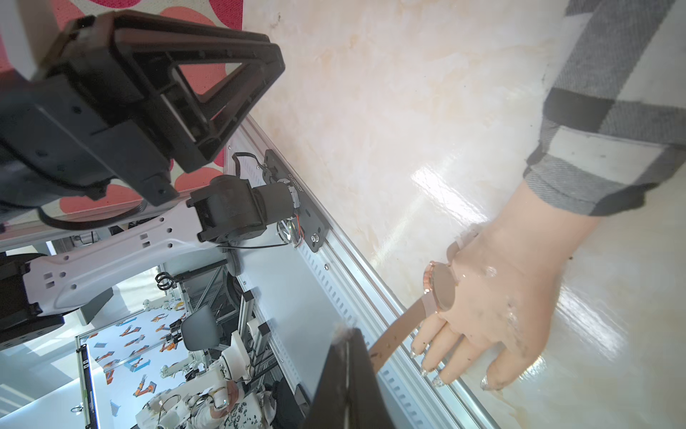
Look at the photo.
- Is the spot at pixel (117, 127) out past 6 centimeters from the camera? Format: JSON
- {"estimate": true}
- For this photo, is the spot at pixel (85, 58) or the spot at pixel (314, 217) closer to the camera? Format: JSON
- {"estimate": "spot at pixel (85, 58)"}
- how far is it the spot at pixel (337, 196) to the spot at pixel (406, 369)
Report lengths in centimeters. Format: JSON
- {"estimate_cm": 23.3}
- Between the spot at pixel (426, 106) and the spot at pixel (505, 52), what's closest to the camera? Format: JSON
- {"estimate": "spot at pixel (505, 52)"}
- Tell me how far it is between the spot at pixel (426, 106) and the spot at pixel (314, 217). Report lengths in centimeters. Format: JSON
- {"estimate_cm": 22.4}
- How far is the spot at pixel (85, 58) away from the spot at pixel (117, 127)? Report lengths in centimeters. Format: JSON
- {"estimate_cm": 2.1}
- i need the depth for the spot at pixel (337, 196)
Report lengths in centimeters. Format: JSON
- {"estimate_cm": 34.1}
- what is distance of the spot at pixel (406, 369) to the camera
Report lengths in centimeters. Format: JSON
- {"estimate_cm": 31.5}
